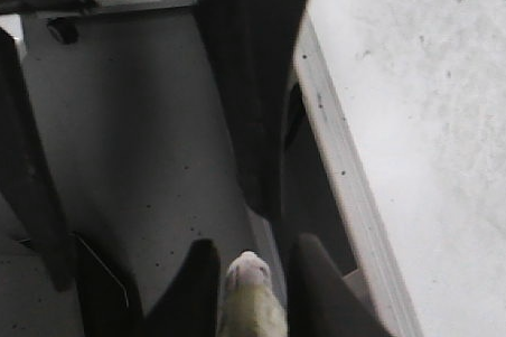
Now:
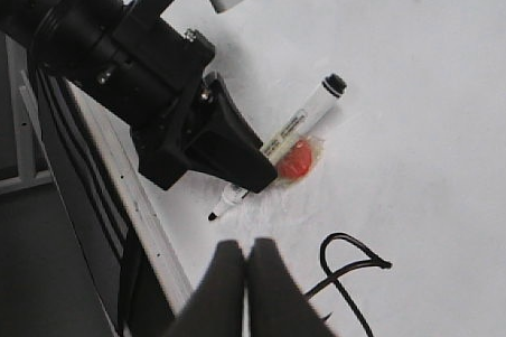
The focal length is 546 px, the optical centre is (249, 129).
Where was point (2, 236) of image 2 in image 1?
[138, 53]
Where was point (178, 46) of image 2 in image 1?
moved
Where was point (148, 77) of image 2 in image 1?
moved
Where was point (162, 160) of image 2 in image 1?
moved
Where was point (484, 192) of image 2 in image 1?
out of view
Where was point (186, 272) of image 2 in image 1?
[377, 204]
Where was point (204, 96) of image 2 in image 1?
moved
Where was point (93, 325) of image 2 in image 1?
[215, 157]
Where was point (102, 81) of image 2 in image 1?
moved
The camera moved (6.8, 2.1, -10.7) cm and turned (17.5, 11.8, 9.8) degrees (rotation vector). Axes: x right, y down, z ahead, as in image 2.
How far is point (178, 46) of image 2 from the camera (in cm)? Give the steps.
Match in image 1: it moved, so can't triangulate
Estimated depth ≈ 31.1 cm
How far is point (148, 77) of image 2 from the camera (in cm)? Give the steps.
Match in image 1: it moved, so can't triangulate
Estimated depth ≈ 30.4 cm
